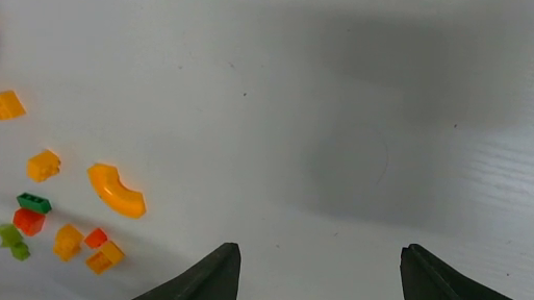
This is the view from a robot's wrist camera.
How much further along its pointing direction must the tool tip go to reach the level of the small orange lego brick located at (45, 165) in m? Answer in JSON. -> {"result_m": 0.113}
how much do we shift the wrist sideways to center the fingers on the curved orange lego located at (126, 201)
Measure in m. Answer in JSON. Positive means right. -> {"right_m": -0.128}
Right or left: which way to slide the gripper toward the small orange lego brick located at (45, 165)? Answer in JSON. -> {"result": "left"}
